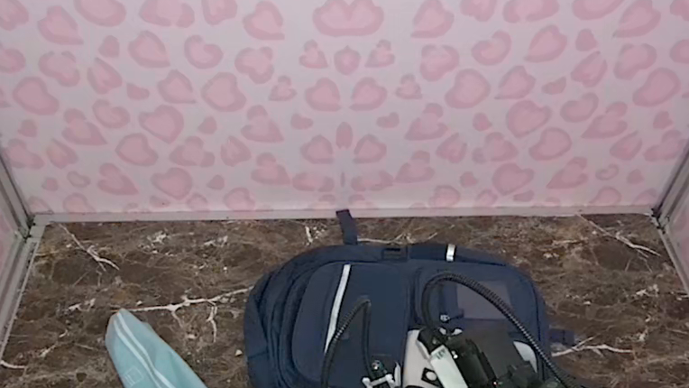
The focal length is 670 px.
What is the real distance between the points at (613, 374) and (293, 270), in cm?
51.4
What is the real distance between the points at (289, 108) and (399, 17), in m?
0.225
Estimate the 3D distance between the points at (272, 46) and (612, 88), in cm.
54.2
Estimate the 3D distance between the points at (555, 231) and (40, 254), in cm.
91.9
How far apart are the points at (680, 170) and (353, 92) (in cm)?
59.7
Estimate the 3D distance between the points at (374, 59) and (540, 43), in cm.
24.9
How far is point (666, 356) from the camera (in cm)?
103.7
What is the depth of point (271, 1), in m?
0.965
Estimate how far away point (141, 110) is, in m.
1.096
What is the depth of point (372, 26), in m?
0.994
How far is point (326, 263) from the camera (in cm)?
108.5
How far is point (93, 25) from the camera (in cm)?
99.2
